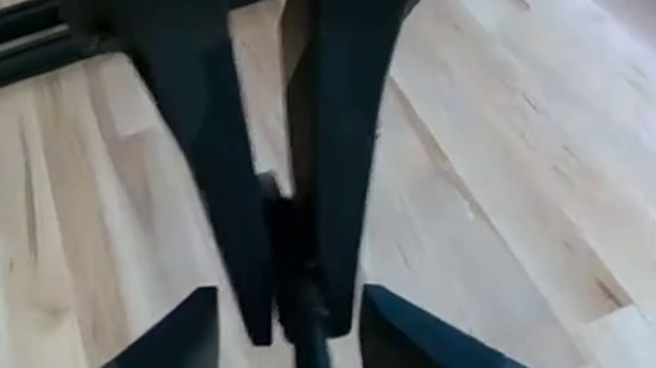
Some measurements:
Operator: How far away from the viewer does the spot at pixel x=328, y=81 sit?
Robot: 0.097 m
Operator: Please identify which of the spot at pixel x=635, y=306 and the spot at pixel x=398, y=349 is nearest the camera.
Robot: the spot at pixel x=398, y=349
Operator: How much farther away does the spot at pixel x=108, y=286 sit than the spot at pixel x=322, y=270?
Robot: 0.253 m
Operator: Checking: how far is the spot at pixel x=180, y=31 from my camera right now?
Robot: 0.090 m
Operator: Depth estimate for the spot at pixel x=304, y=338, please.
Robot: 0.100 m
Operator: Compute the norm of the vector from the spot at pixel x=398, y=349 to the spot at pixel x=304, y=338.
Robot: 0.019 m
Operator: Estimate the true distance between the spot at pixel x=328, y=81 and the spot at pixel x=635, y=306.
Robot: 0.321 m
